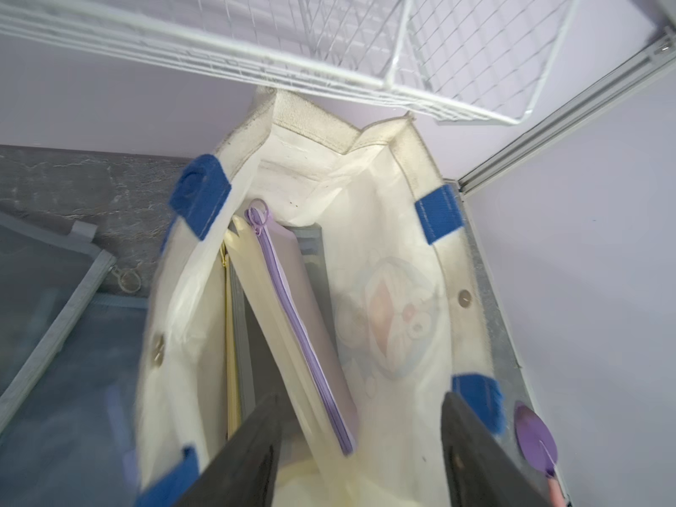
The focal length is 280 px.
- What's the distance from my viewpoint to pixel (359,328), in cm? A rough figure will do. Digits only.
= 34
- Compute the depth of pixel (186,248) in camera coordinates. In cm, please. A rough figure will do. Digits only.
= 16
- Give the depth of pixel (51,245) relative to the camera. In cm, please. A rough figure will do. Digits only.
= 30
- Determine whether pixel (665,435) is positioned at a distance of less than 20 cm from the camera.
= No
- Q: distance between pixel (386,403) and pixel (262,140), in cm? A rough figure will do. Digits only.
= 24
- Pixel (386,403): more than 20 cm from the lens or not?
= Yes
